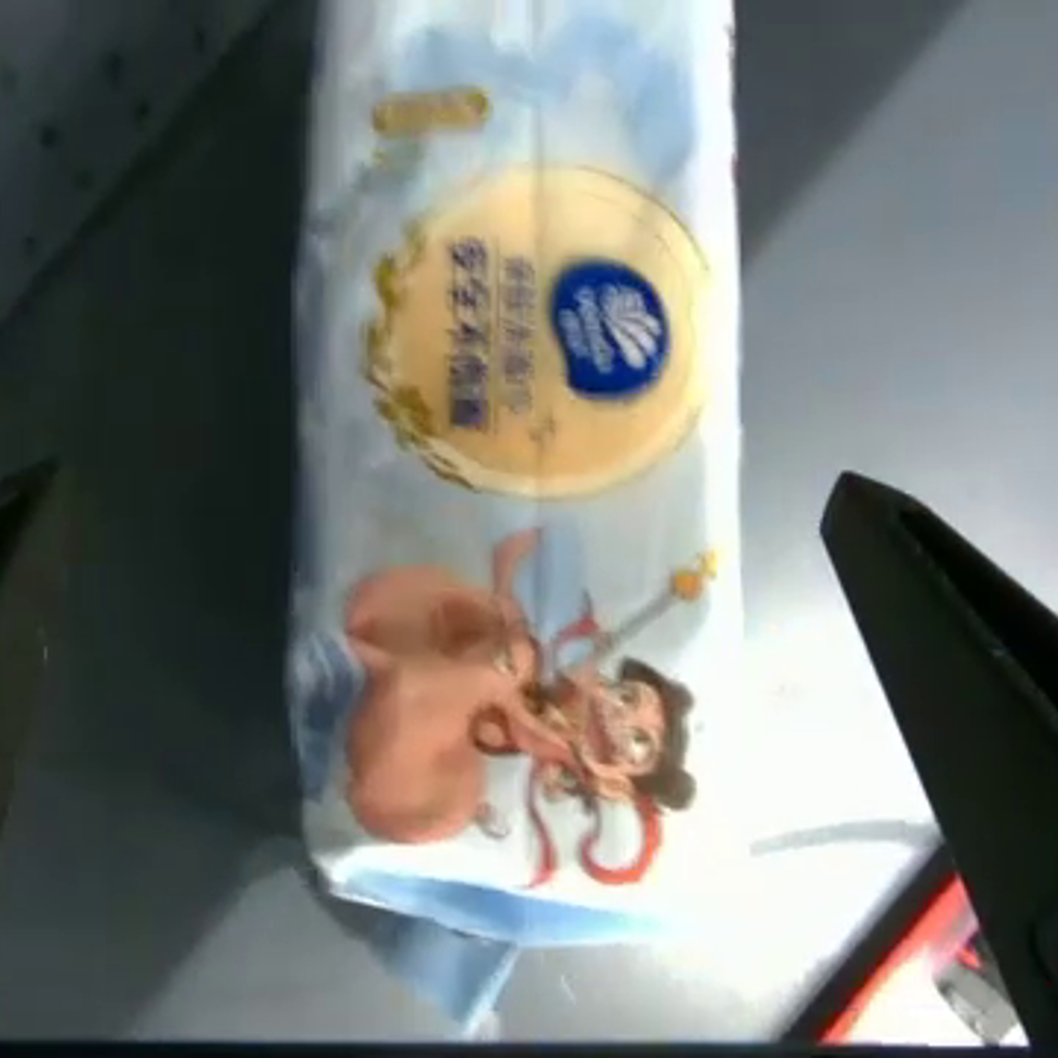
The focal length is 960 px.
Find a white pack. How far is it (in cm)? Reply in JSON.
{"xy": [515, 621], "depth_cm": 16.0}
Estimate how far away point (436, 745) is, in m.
0.160
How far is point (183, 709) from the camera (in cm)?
27.1
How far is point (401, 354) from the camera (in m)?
0.162
